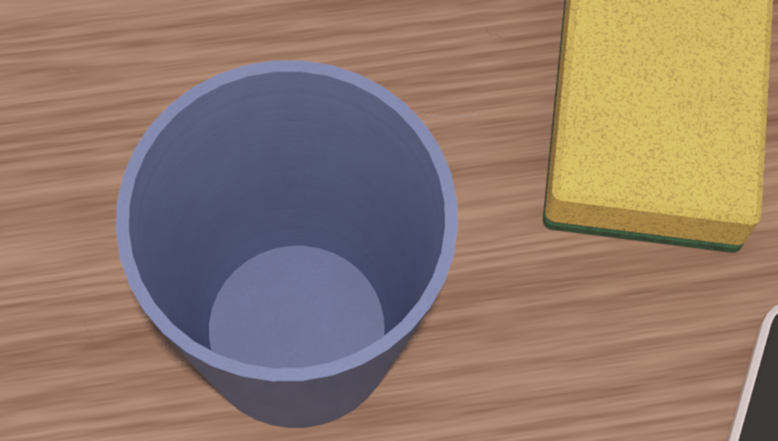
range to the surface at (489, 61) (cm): 52.6
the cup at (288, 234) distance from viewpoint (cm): 49.2
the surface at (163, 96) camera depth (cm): 51.9
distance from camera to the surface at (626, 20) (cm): 50.1
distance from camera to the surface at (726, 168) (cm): 48.6
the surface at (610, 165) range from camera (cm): 48.5
